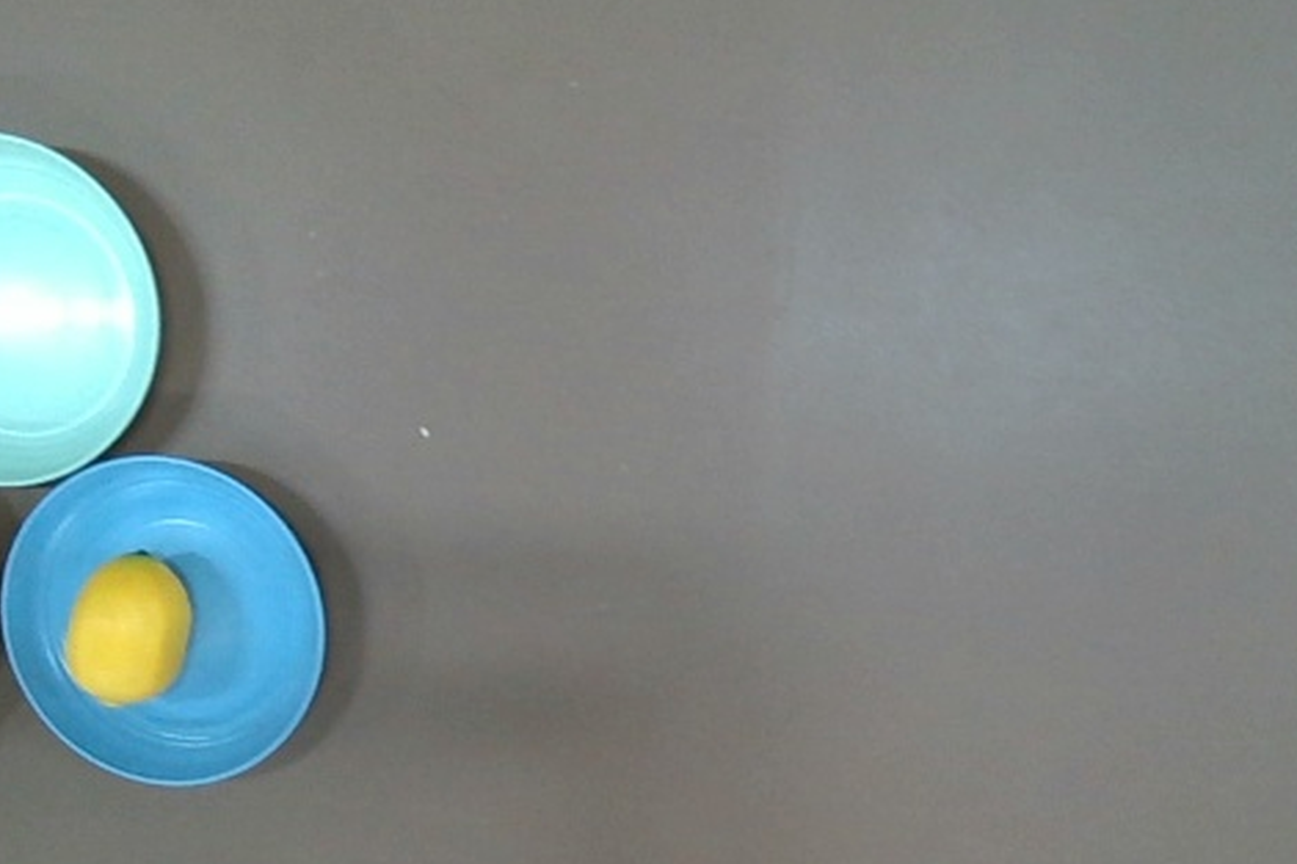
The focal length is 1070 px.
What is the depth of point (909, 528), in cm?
60.8
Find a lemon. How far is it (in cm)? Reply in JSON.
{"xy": [131, 625], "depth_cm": 58.8}
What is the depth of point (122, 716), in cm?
65.0
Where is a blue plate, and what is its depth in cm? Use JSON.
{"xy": [241, 694], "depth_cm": 64.6}
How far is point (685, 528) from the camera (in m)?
0.618
